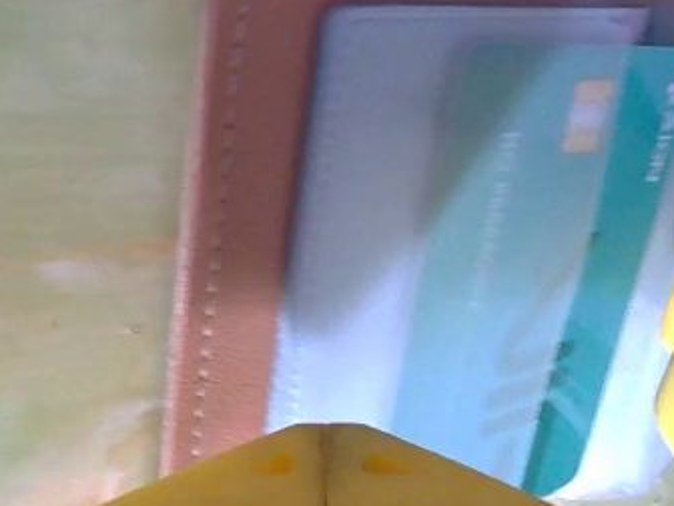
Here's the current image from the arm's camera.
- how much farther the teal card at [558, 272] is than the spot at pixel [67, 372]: 3.4 centimeters
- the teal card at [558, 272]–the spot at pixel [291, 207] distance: 5.3 centimeters
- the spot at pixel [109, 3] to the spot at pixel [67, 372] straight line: 4.2 centimeters
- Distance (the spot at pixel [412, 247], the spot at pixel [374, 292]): 0.8 centimeters
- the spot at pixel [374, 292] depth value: 10.5 centimeters
